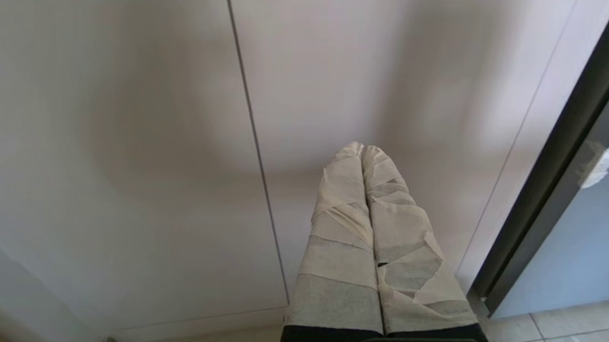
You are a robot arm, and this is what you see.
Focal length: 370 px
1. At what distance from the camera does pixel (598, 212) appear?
About 70.9 cm
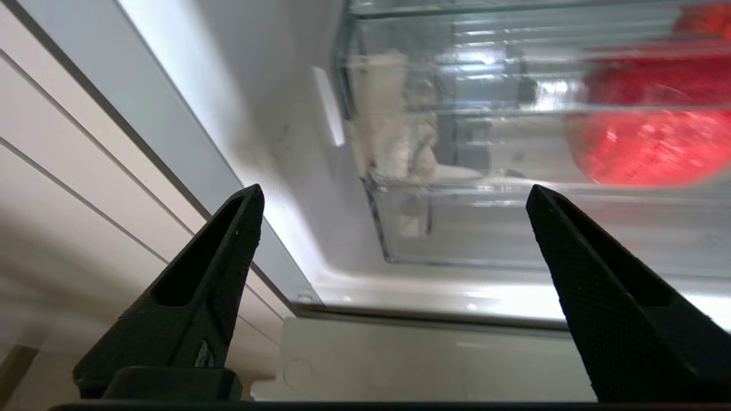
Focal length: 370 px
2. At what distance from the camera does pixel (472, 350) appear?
About 24.7 cm
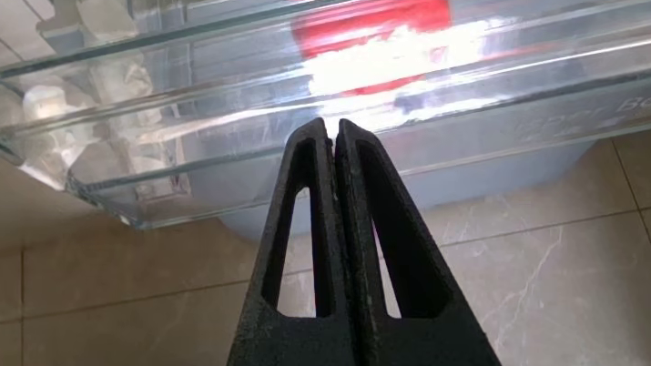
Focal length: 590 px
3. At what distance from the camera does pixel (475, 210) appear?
About 118.3 cm
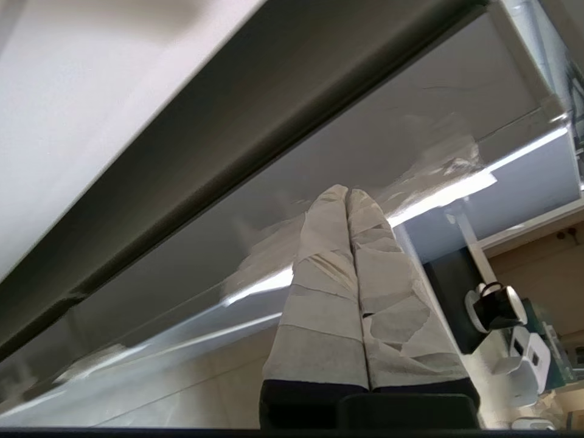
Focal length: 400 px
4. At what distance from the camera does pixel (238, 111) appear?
About 15.8 cm
